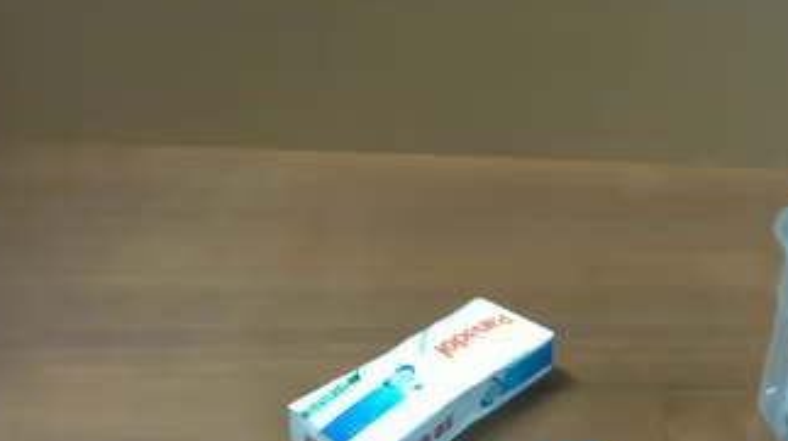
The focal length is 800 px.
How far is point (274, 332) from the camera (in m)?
0.417
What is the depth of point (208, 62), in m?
0.577
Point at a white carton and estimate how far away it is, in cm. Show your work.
Position in the image: (396, 408)
Endpoints: (394, 349), (456, 434)
Size in pixels = sqrt((456 - 394)**2 + (434 - 349)**2) = 105 px
Real size ~ 4.7 cm
Distance = focal length * real size / size in pixels = 800 * 4.7 / 105 = 35.8 cm
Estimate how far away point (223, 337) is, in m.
0.410
